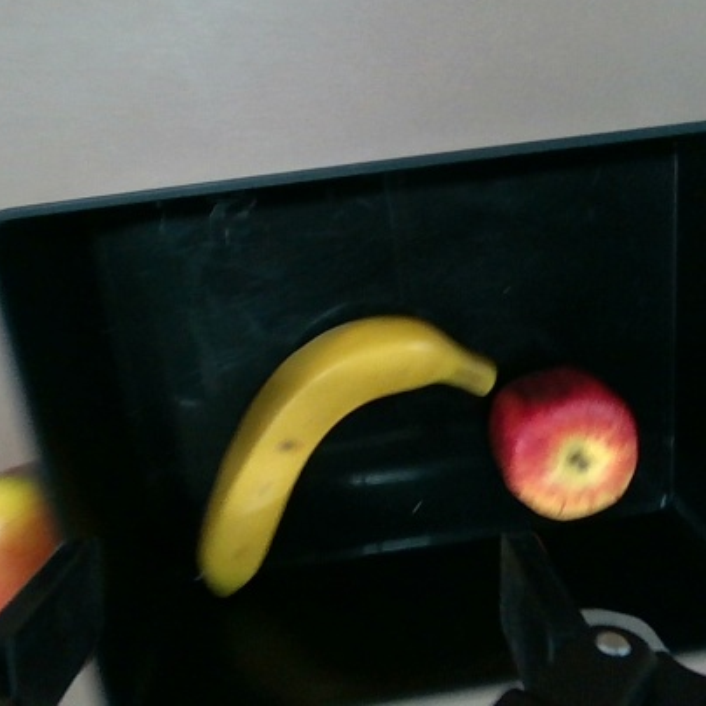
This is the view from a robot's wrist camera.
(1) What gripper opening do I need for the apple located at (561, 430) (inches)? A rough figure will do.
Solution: 3 inches
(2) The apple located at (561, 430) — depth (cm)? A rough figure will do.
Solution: 32 centimetres
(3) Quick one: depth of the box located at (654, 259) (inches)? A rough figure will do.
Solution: 14 inches
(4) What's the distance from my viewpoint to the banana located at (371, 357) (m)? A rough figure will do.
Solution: 0.33 metres
